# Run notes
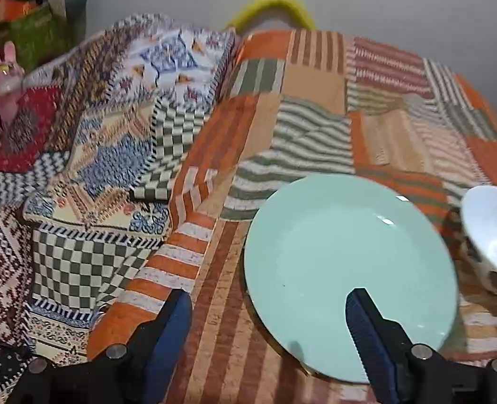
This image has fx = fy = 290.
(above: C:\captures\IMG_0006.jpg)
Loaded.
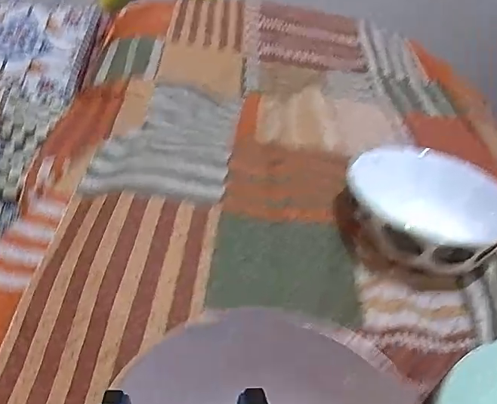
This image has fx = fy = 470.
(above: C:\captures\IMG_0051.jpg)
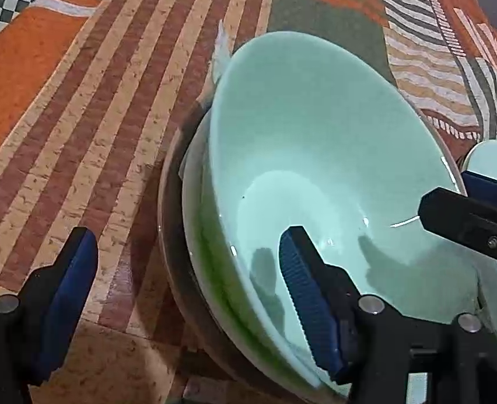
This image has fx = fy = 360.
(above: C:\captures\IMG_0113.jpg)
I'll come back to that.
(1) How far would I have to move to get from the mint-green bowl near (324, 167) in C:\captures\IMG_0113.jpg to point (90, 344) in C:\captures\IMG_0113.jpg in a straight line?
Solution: 123 millimeters
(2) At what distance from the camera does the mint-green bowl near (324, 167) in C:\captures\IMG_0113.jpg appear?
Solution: 156 millimeters
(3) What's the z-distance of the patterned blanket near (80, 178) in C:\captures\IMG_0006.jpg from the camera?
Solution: 375 millimeters
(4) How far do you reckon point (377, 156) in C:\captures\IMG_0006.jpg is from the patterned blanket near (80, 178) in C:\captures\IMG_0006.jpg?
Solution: 406 millimeters
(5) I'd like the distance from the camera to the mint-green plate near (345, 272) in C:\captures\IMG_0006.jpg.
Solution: 217 millimeters
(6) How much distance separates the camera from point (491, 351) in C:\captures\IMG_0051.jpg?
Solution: 266 millimeters
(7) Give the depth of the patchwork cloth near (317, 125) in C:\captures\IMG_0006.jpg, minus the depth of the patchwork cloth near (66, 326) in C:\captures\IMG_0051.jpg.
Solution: 143 millimeters
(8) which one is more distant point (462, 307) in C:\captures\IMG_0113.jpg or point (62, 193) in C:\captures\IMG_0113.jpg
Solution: point (62, 193) in C:\captures\IMG_0113.jpg
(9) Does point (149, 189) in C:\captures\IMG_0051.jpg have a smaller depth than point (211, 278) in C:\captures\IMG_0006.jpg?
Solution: no
